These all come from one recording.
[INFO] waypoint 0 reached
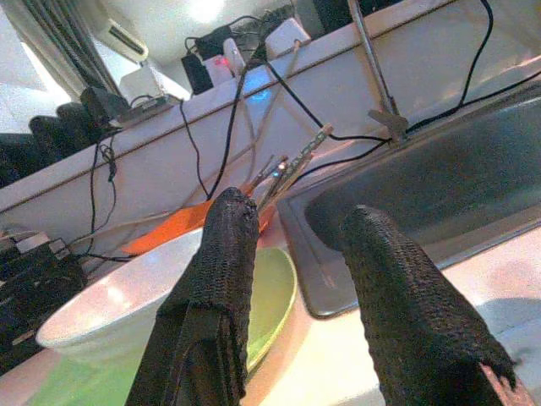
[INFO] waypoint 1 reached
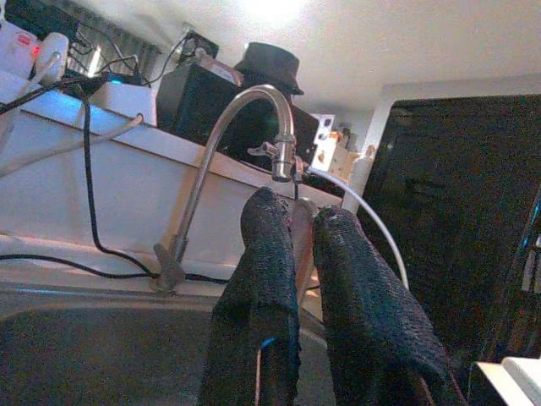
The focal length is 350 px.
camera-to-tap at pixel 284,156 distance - 40.1cm
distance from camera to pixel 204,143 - 64.3cm
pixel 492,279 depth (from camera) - 48.7cm
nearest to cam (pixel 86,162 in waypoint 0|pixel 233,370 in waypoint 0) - pixel 233,370 in waypoint 0
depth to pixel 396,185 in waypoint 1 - 62.2cm
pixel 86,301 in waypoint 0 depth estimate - 27.9cm
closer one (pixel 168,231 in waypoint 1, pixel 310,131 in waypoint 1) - pixel 168,231 in waypoint 1
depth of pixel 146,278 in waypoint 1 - 53.9cm
